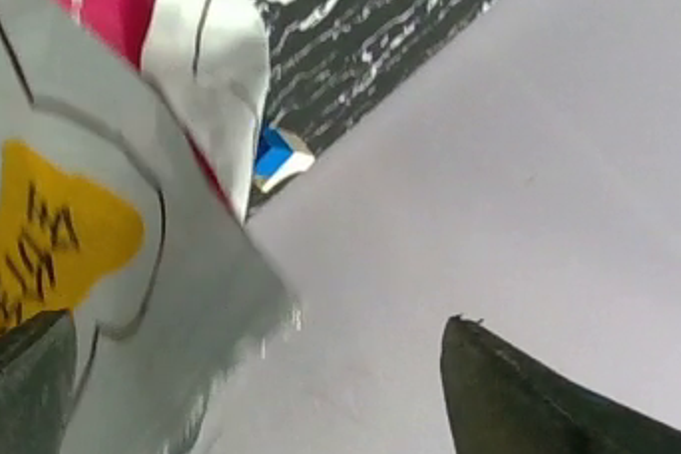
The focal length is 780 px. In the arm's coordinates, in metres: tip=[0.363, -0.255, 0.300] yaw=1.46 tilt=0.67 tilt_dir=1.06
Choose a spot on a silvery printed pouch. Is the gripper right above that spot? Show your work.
Silvery printed pouch: at (12, 30)
Spot straight below the gripper: (204, 263)
Offset right in the picture ≈ -0.004 m
Offset up in the picture ≈ 0.004 m
Picture right, in the arm's axes = (cos(yaw), sin(yaw)) = (cos(1.46), sin(1.46)) = (0.111, 0.994)
Picture up, in the arm's axes = (-sin(yaw), cos(yaw)) = (-0.994, 0.111)
Move = offset right × picture right + offset up × picture up = -0.004 × (0.111, 0.994) + 0.004 × (-0.994, 0.111) = (-0.004, -0.004) m
Target = tip + move = (0.363, -0.255) + (-0.004, -0.004) = (0.359, -0.259) m
Distance to move = √((-0.004)² + (-0.004)²) = 0.006 m
Lined up (within 0.02 m)? 0.006 < 0.02, so yes
